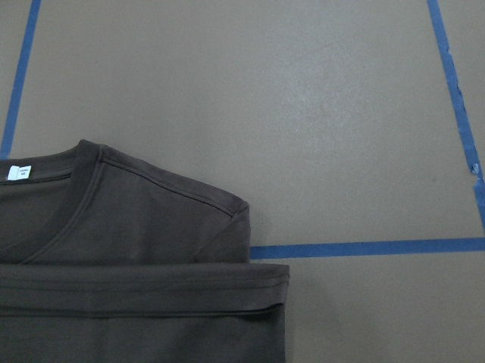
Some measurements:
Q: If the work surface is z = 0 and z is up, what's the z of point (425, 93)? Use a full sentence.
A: Measured up from the work surface, point (425, 93) is at 0.0 cm.
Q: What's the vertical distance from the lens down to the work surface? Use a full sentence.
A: The lens's height over the work surface is 27.2 cm.
